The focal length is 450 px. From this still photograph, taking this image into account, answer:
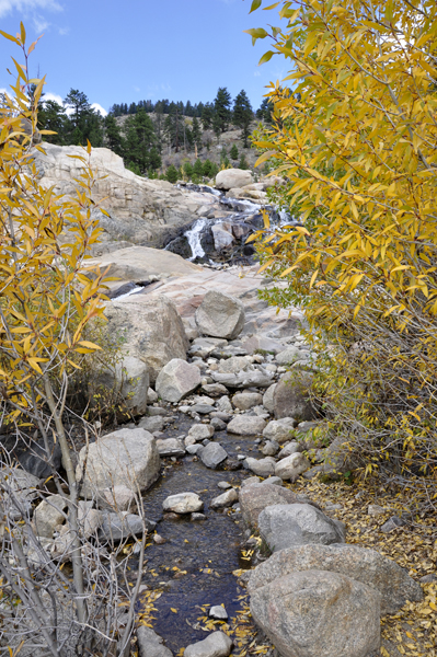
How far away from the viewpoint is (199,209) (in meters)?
25.0

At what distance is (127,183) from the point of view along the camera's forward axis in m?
23.5

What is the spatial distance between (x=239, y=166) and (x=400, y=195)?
43191 millimetres

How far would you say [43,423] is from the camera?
2.39 m

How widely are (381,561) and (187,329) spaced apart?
26.6 ft

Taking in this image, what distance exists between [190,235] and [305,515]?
63.5 feet

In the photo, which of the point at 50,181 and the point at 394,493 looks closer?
the point at 394,493

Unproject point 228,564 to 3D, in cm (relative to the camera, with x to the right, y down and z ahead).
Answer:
(9, 208, 394)

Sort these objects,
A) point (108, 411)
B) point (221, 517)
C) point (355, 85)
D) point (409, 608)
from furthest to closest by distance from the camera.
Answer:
point (108, 411)
point (221, 517)
point (409, 608)
point (355, 85)

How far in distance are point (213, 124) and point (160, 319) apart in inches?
2261

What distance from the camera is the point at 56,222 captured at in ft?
7.18

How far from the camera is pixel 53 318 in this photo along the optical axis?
1.98 m

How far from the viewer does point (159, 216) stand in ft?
78.6

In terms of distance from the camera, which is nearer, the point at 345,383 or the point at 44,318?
the point at 44,318

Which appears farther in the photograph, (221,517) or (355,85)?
(221,517)

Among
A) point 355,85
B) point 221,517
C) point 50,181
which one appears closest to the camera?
point 355,85

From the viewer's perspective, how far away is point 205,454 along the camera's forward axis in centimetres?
584

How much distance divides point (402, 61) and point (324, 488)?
4024 millimetres

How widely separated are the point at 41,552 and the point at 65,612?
0.83m

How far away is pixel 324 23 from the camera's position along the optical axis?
70.6 inches

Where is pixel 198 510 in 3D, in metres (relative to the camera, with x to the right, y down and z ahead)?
(-0.21, 1.93, 4.74)

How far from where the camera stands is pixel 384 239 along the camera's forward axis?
201cm

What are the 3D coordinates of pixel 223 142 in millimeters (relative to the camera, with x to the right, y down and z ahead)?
(719, -24377, 58781)
